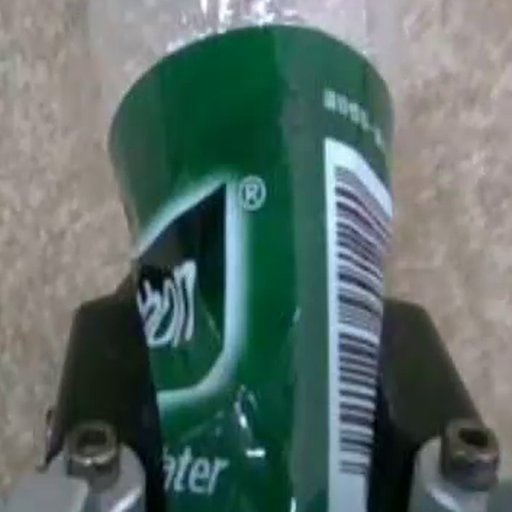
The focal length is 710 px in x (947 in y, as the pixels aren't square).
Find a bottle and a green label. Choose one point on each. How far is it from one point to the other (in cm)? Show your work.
Bottle: at (244, 22), depth ≈ 10.6 cm
Green label: at (254, 138), depth ≈ 10.1 cm
Offset across the image ≈ 1.4 cm
Depth offset = 10.6 - 10.1 = 0.5 cm
Distance = √(offset across the image² + depth offset²) = √(1.4² + 0.5²) = 1.5 cm
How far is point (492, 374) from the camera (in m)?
0.172
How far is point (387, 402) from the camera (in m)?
0.100
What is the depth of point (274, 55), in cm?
10.4
